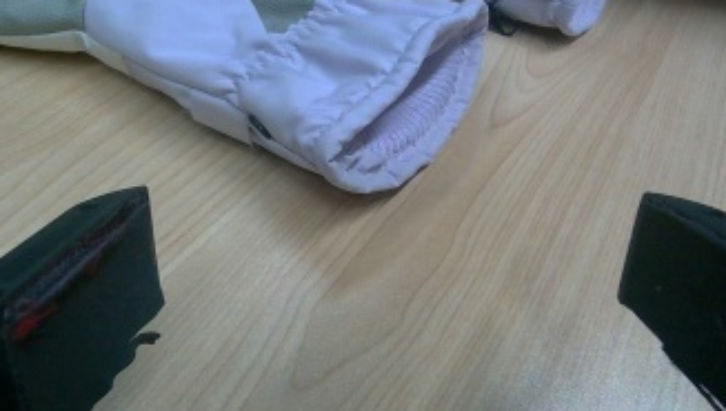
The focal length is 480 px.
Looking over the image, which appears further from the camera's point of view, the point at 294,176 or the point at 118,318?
the point at 294,176

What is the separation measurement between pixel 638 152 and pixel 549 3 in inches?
3.55

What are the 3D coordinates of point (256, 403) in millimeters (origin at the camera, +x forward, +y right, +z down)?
(118, -26, 48)

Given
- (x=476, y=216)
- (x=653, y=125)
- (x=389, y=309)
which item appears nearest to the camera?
(x=389, y=309)

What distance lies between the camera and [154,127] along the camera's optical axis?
0.609 feet

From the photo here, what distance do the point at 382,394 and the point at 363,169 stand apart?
0.224 feet

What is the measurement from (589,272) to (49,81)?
0.226m

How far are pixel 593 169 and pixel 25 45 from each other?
0.247 m

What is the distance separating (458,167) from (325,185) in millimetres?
51

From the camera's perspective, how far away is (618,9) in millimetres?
277

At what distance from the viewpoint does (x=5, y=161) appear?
169 millimetres

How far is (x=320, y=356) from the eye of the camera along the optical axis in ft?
0.417

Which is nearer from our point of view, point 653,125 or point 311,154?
point 311,154

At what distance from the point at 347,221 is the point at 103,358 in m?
0.096

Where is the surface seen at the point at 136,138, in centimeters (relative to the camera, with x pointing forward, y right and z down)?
(18.1, -8.7, -2.6)

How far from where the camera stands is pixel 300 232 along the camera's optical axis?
0.510ft

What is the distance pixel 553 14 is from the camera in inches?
9.36

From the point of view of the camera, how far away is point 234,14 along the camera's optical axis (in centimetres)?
17.9

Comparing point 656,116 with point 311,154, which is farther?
point 656,116

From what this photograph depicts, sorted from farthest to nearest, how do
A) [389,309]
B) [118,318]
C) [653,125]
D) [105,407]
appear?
[653,125], [389,309], [105,407], [118,318]

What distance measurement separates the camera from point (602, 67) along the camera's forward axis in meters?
0.235

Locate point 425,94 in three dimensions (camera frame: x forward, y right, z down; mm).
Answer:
(177, 23, -41)

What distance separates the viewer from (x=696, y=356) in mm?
79
